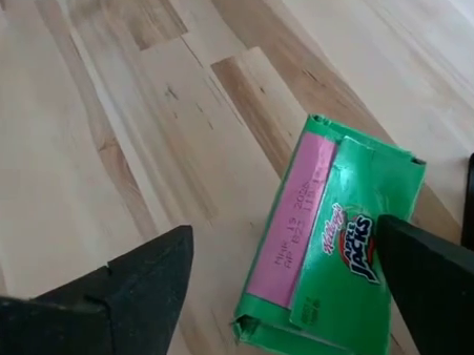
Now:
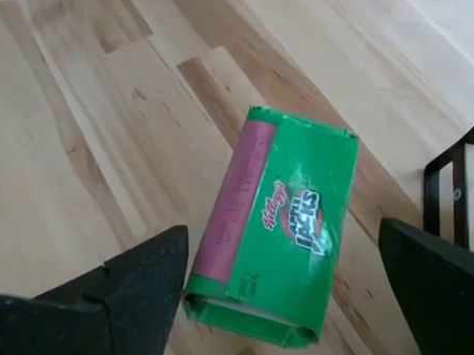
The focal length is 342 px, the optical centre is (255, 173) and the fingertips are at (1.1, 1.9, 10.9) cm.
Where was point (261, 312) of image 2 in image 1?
[322, 339]
